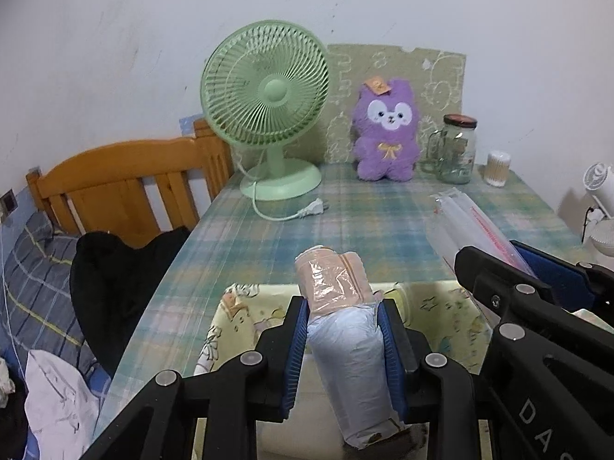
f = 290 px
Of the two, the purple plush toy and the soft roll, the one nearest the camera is the soft roll.
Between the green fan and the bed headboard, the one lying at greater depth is the bed headboard.
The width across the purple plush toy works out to 0.14 metres.
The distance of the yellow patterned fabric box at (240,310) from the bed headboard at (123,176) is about 0.72 metres.
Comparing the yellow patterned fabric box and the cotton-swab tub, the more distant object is the cotton-swab tub.
